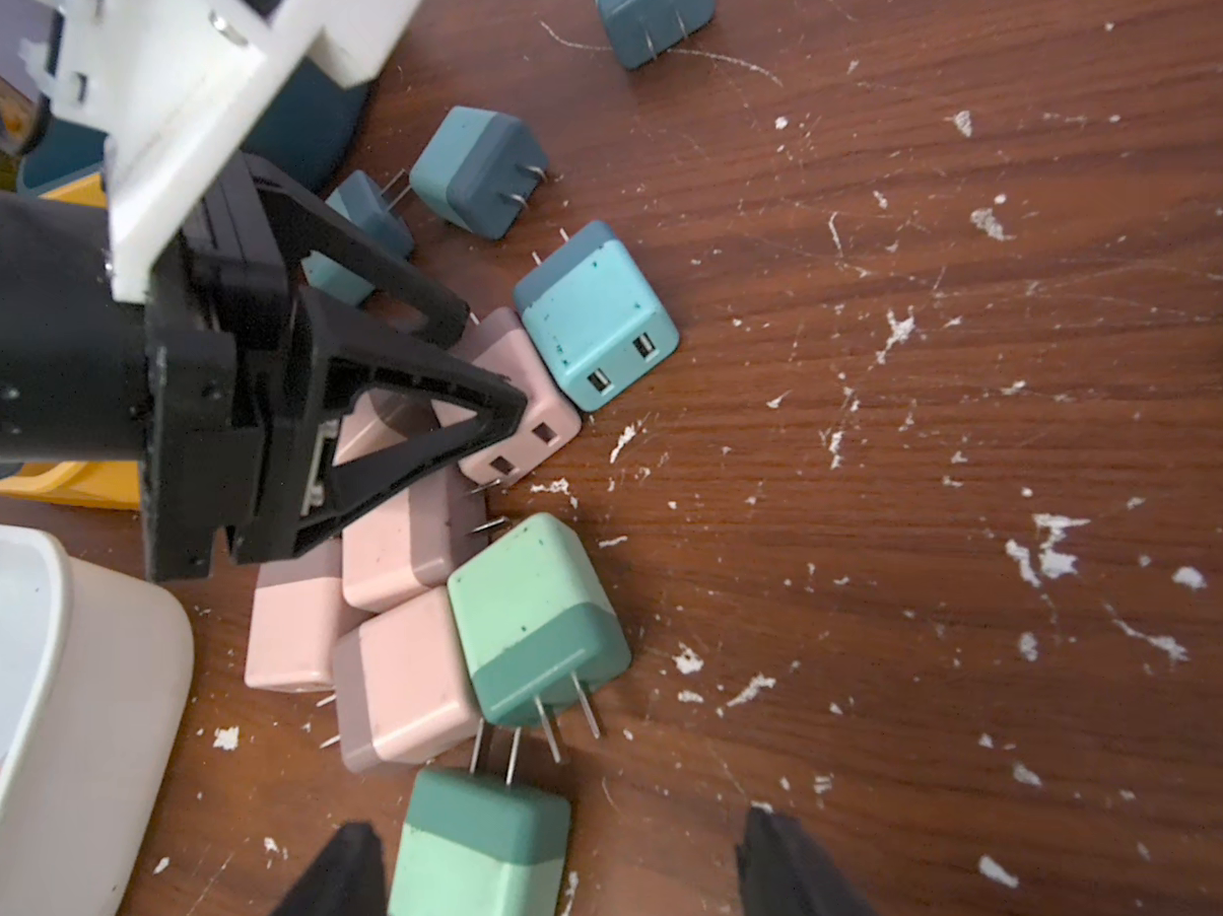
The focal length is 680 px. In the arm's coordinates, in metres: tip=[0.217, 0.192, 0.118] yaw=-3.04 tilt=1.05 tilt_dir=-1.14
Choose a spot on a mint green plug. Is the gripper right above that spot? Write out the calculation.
Mint green plug: pixel (473, 886)
Where the gripper would land: (743, 869)
Gap right in the image: about -0.063 m
Gap up in the image: about -0.005 m
Image right, in the arm's axes = (cos(yaw), sin(yaw)) = (cos(-3.04), sin(-3.04)) = (-0.995, -0.101)
Image up, in the arm's axes = (-sin(yaw), cos(yaw)) = (0.101, -0.995)
Move = gap right * image right + gap up * image up = -0.063 * (-0.995, -0.101) + (-0.005) * (0.101, -0.995) = (0.062, 0.011) m
Goal = tip + move = (0.217, 0.192) + (0.062, 0.011) = (0.279, 0.203) m
Length of the move = sqrt(0.062^2 + 0.011^2) = 0.063 m
Lined up (within 0.02 m)? 0.063 >= 0.02, so no
